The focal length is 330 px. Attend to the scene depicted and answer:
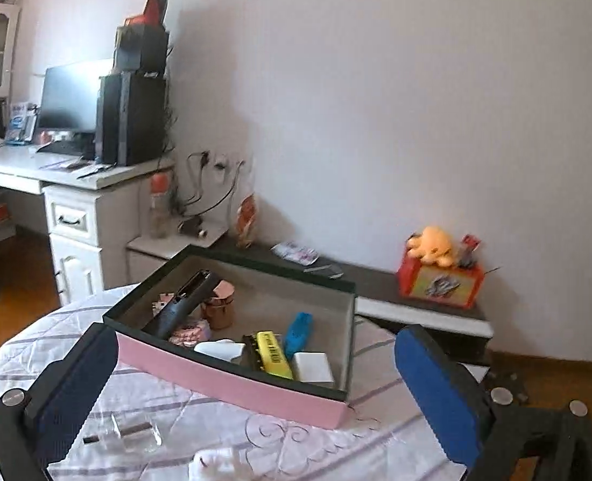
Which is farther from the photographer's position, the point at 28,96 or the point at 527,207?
the point at 28,96

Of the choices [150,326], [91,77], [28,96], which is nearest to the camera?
[150,326]

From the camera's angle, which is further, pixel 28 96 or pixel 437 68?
pixel 28 96

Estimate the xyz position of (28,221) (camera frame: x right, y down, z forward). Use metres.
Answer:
(-1.882, -0.129, 1.795)

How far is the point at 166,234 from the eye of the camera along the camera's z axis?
1.31m

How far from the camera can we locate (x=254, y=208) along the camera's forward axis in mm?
1398

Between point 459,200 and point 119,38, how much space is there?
1.53 m

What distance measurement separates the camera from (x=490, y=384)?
4.315ft

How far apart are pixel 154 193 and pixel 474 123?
1329 millimetres

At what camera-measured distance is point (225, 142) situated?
1.37m

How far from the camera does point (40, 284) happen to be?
1434mm

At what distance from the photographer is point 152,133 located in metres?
1.25

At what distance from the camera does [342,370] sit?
0.37 m

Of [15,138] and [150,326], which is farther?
[15,138]

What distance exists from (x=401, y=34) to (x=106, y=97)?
1.19 m

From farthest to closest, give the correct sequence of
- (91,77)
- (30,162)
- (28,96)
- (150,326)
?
1. (28,96)
2. (91,77)
3. (30,162)
4. (150,326)

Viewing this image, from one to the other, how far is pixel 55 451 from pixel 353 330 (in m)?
0.37

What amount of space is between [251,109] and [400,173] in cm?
66.8

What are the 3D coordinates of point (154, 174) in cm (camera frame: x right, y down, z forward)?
(-58.7, -27.7, 127.7)

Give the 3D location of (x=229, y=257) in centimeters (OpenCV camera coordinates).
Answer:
(-10.5, 2.7, 52.1)

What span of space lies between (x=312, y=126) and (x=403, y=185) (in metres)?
0.44

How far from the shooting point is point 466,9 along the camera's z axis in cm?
101.0

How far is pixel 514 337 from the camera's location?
4.716 ft
